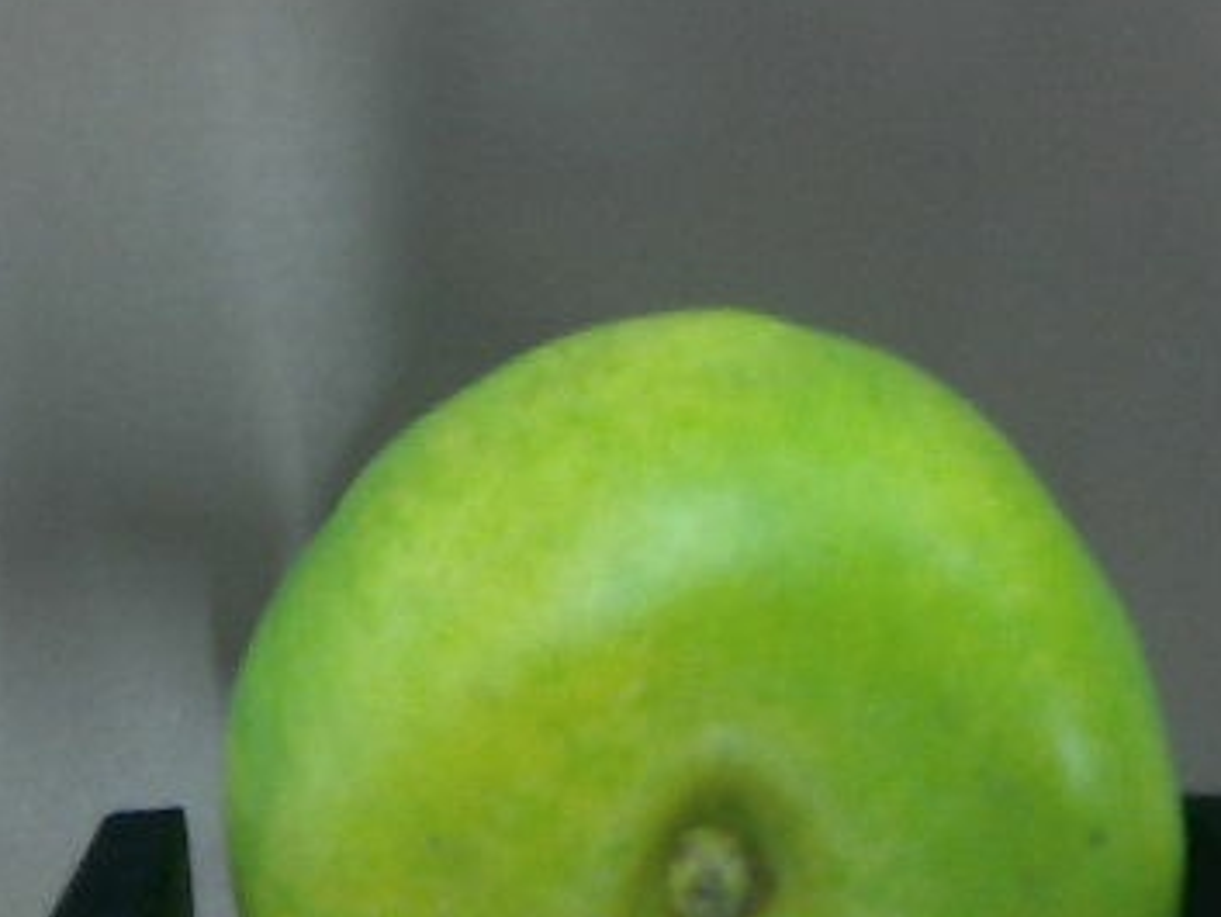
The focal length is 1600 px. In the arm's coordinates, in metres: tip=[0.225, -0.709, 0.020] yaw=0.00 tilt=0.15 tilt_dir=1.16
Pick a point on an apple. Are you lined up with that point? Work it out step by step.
Apple: pixel (693, 707)
Where the gripper would land: (669, 838)
Error right in the picture: about -0.002 m
Error up in the picture: about 0.023 m
Picture right, in the arm's axes = (cos(yaw), sin(yaw)) = (cos(0.00), sin(0.00)) = (1.000, 0.000)
Picture up, in the arm's axes = (-sin(yaw), cos(yaw)) = (0.000, 1.000)
Move = error right * picture right + error up * picture up = -0.002 * (1.000, 0.000) + 0.023 * (0.000, 1.000) = (-0.002, 0.023) m
Goal = tip + move = (0.225, -0.709) + (-0.002, 0.023) = (0.223, -0.686) m
Distance to move = sqrt((-0.002)^2 + 0.023^2) = 0.023 m
Lined up (within 0.02 m)? 0.023 >= 0.02, so no
